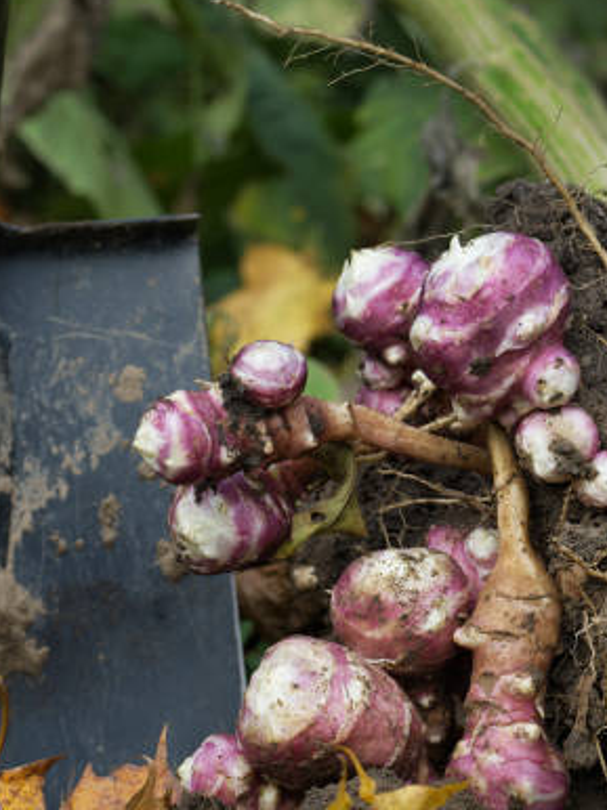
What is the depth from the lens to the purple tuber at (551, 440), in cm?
108.2
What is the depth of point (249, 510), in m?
1.088
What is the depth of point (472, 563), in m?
1.112
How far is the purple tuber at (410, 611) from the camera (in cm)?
108.5
